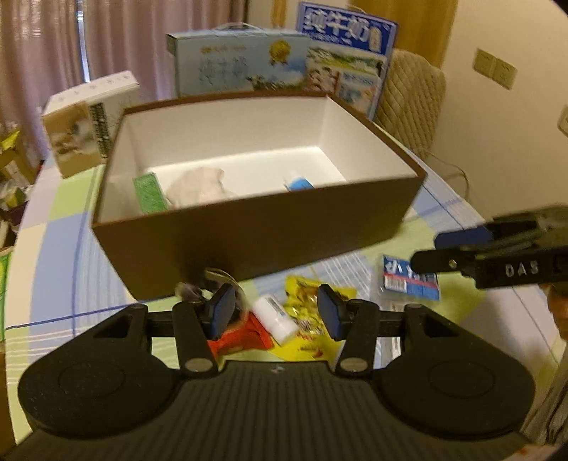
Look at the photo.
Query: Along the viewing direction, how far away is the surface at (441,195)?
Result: Approx. 44.5 centimetres.
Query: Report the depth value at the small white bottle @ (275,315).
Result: Approx. 23.9 centimetres.
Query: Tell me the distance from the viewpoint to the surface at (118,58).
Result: Approx. 94.3 centimetres.
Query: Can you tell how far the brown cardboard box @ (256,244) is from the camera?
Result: Approx. 24.8 centimetres.
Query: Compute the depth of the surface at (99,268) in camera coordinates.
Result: Approx. 27.0 centimetres.
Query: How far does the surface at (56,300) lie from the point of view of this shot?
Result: Approx. 22.7 centimetres.
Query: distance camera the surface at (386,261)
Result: Approx. 28.7 centimetres.
